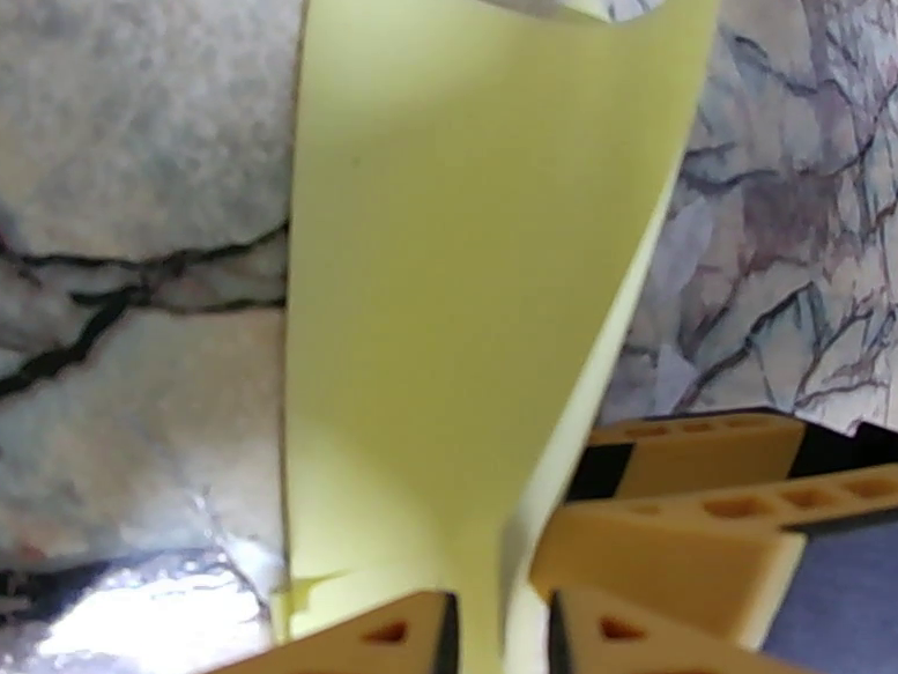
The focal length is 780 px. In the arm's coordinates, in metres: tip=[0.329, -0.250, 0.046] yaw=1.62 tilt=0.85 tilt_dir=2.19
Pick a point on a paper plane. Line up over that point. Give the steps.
Paper plane: pixel (457, 223)
Going straight down, the gripper lands at: (304, 506)
Offset right in the image: about 0.032 m
Offset up in the image: about 0.045 m
Image right, in the arm's axes = (cos(yaw), sin(yaw)) = (cos(1.62), sin(1.62)) = (-0.049, 0.999)
Image up, in the arm's axes = (-sin(yaw), cos(yaw)) = (-0.999, -0.049)
Move = offset right * image right + offset up * image up = 0.032 * (-0.049, 0.999) + 0.045 * (-0.999, -0.049) = (-0.047, 0.030) m
Goal = tip + move = (0.329, -0.250) + (-0.047, 0.030) = (0.282, -0.220) m
Distance to move = sqrt((-0.047)^2 + 0.030^2) = 0.056 m
Already lined up (within 0.02 m)? 0.056 >= 0.02, so no
